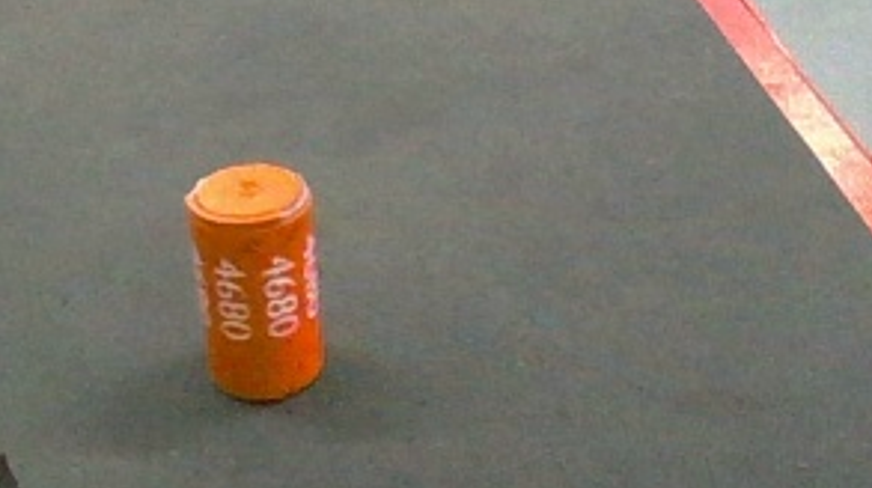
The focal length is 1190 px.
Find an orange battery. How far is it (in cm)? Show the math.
Position in the image: (251, 212)
Opposite edges: (244, 168), (277, 401)
Size in the image = sqrt((277 - 244)**2 + (401 - 168)**2) = 235 px
Actual size ~ 8.7 cm
Depth = focal length * actual size / size in the image = 1190 * 8.7 / 235 = 44.1 cm
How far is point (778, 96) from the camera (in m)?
0.671
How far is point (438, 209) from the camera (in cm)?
56.9
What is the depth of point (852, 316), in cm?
48.4
